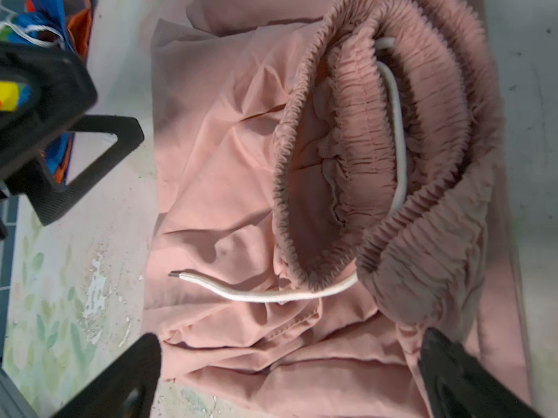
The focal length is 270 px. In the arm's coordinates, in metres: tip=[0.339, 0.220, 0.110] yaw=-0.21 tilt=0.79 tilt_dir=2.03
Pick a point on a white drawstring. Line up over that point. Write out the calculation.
White drawstring: at (270, 295)
Spot straight below the gripper: (343, 301)
Gap right in the image ≈ -0.031 m
Gap up in the image ≈ 0.005 m
Image right, in the arm's axes = (cos(yaw), sin(yaw)) = (cos(-0.21), sin(-0.21)) = (0.978, -0.208)
Image up, in the arm's axes = (-sin(yaw), cos(yaw)) = (0.208, 0.978)
Move = gap right × image right + gap up × image up = -0.031 × (0.978, -0.208) + 0.005 × (0.208, 0.978) = (-0.029, 0.011) m
Target = tip + move = (0.339, 0.220) + (-0.029, 0.011) = (0.310, 0.231) m
Distance to move = √((-0.029)² + 0.011²) = 0.031 m
Lined up to begin with (within 0.02 m)? 0.031 ≥ 0.02, so no
